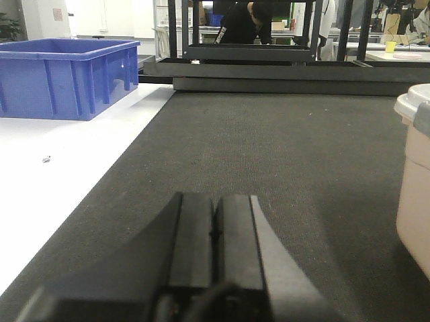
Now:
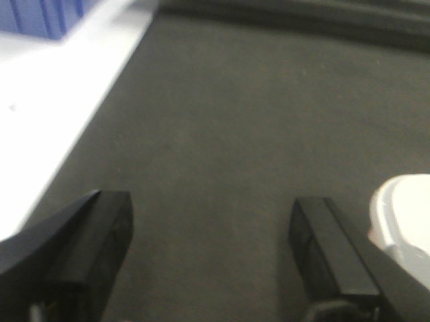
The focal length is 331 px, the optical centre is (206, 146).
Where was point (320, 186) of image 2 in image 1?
[350, 176]
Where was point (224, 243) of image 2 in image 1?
hidden
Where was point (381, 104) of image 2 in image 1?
[391, 125]
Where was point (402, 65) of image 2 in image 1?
hidden
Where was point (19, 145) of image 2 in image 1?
[55, 174]
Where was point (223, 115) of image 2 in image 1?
[242, 142]
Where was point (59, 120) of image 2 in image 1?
[91, 157]
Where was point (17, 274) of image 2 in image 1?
on the gripper
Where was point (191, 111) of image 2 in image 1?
[211, 142]
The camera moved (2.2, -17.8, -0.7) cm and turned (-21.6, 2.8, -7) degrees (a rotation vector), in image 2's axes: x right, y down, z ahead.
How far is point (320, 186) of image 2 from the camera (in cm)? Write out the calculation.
Same point in image 1: (350, 176)
Lens distortion: small
Without the rotation = (350, 176) rotated by (21.6, -2.8, 7) degrees = (338, 66)
Parallax in y = 66 - 186 = -120 px
Pixels from centre = 66 - 146 = -80 px
Depth = (focal length · move down - pixels from centre · move ahead) / parallax = (331 · (-17.8) - (-80) · (-0.7)) / (-120) = (-5891.8 - 56) / (-120) = -5947.8 / (-120) = 49.6 cm
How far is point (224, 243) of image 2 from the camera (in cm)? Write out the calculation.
Same point in image 1: hidden, so can't triangulate
Estimated depth ≈ 40.9 cm
